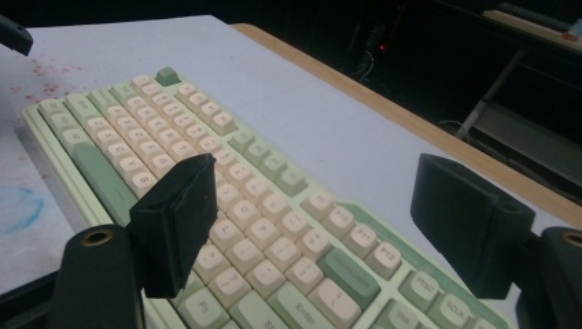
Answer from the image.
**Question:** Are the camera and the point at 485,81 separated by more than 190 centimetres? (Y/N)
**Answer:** N

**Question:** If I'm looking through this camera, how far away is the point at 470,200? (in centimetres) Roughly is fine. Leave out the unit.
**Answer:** 7

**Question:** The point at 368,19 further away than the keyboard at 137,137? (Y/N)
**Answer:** Y

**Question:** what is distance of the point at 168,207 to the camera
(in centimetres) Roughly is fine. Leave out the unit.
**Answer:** 7

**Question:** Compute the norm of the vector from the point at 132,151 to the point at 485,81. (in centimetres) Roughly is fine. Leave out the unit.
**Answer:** 161

